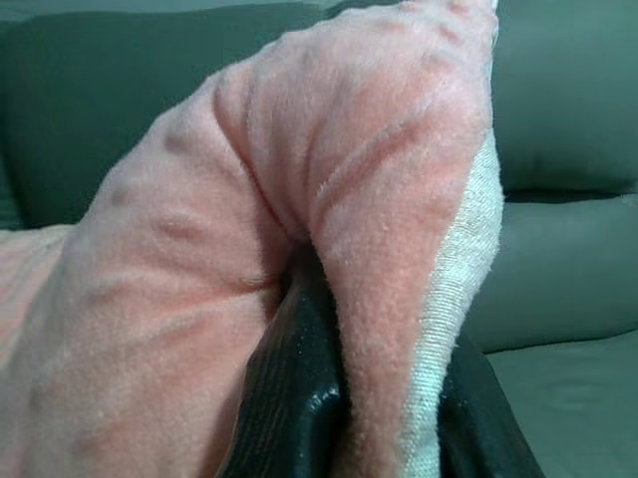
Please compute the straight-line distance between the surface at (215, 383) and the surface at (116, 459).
about 0.021 m
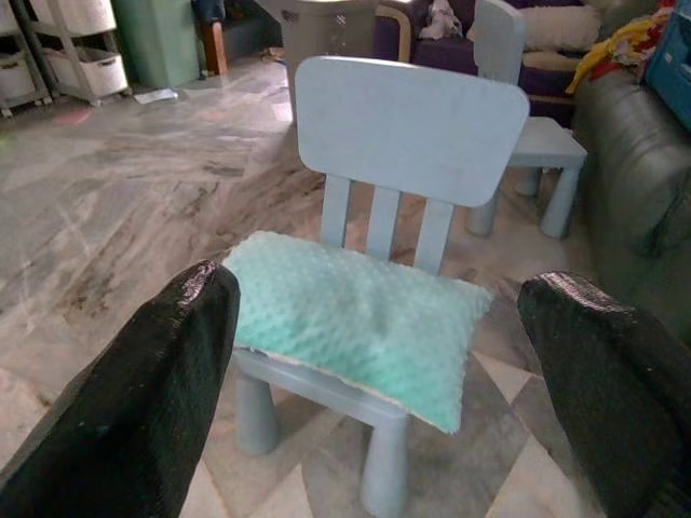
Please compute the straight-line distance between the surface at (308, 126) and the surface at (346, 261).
about 0.240 m
